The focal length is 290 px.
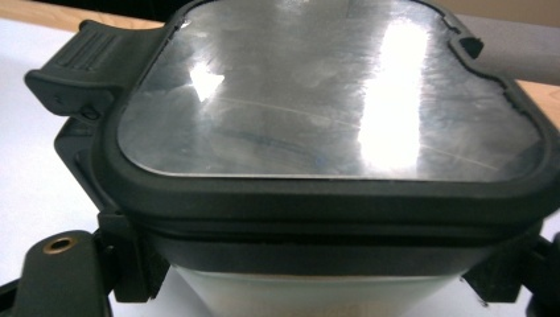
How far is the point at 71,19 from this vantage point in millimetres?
328

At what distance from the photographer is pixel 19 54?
25.4 cm

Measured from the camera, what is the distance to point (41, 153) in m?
0.174

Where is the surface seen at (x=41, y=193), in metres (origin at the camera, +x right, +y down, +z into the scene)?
(-0.129, 0.019, 0.154)

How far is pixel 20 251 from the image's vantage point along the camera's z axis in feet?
0.434

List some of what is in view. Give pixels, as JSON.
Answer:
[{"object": "metal lid", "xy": [330, 99]}]

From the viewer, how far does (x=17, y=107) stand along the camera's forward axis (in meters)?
0.204

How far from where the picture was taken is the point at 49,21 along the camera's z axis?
316 mm

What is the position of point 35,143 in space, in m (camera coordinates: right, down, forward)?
(-0.154, -0.009, 0.180)

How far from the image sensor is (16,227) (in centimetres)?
14.1

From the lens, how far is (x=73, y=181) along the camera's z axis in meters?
0.159
